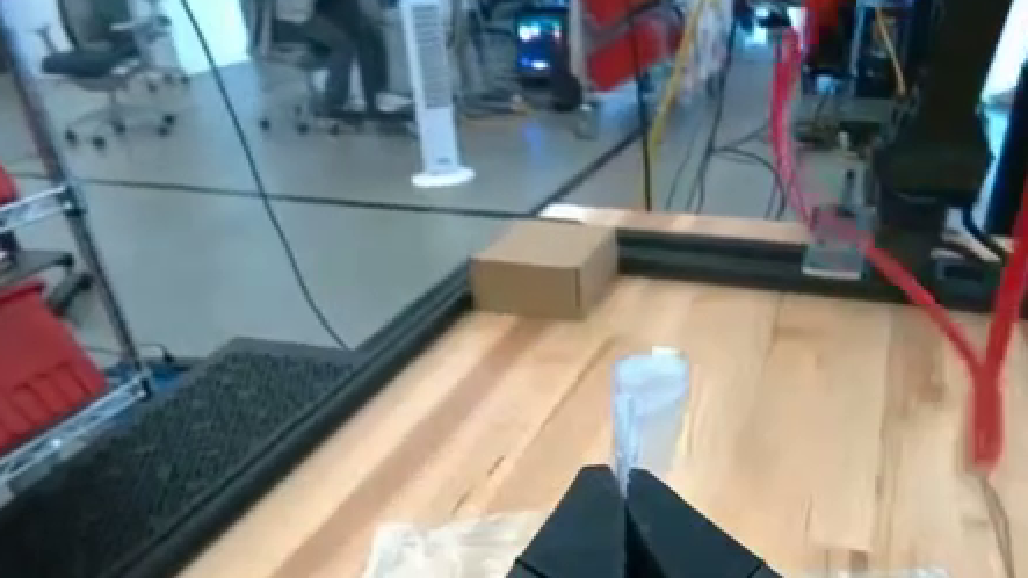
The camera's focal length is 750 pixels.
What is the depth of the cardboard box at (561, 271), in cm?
69.1
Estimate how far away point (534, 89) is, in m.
4.662
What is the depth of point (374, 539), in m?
0.443
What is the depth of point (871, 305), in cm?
65.6
